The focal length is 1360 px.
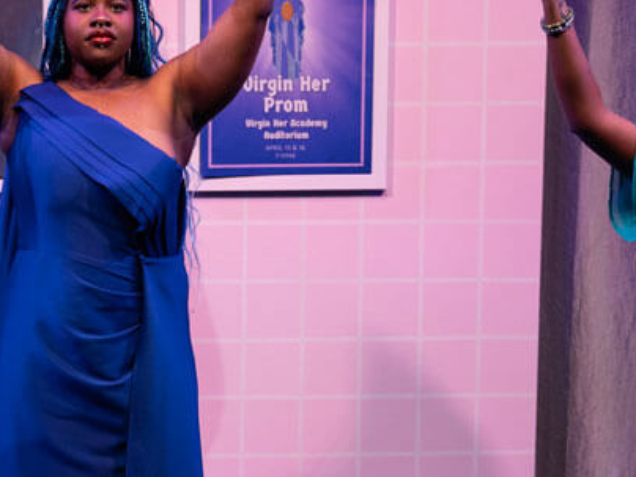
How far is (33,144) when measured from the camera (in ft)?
8.09

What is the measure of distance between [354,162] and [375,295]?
0.36 metres

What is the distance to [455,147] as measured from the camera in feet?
12.3

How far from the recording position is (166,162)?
2500mm

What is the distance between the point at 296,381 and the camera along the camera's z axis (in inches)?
146

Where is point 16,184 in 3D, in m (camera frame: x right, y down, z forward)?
(-0.57, -0.10, 2.51)

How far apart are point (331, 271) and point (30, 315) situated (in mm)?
1370

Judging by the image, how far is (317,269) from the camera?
12.1ft

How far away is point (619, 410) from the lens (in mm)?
4174

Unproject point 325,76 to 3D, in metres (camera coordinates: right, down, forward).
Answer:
(0.01, -0.43, 3.64)

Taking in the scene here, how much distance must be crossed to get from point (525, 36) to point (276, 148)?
74cm

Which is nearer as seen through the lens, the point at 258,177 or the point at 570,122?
the point at 570,122

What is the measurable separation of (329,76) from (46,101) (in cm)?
126

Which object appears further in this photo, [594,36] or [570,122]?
[594,36]

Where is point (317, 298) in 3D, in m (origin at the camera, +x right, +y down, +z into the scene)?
(-0.01, 0.16, 3.71)

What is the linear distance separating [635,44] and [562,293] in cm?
77

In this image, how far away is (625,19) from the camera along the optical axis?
414 cm

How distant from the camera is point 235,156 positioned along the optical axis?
142 inches

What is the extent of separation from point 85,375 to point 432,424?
60.5 inches

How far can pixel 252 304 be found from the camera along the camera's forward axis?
3.68 meters

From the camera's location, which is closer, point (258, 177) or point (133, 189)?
point (133, 189)
